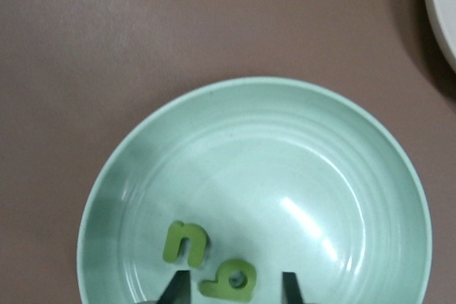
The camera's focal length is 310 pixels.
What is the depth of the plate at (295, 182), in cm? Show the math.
Physical size ~ 19.6 cm
Edges: (81, 223), (429, 220)
Size in pixels = sqrt((429 - 81)**2 + (223 - 220)**2) = 348 px
Depth = focal length * physical size / size in pixels = 310 * 19.6 / 348 = 17.5 cm
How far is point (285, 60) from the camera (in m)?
0.188
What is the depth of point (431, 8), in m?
0.180
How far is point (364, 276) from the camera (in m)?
0.202
